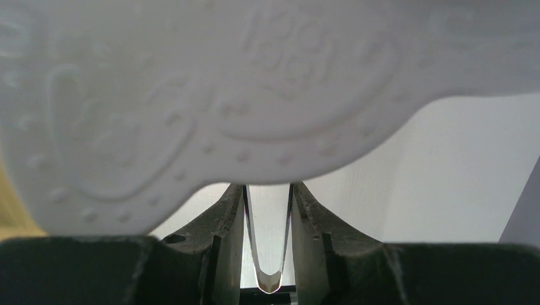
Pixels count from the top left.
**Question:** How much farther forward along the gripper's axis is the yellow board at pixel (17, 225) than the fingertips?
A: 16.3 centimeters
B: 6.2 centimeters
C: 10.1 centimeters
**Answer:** B

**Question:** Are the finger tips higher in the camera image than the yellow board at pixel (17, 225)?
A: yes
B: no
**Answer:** A

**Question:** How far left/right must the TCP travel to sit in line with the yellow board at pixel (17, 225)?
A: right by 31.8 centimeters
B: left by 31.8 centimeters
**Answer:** B

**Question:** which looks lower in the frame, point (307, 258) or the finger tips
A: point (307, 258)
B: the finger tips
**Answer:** A

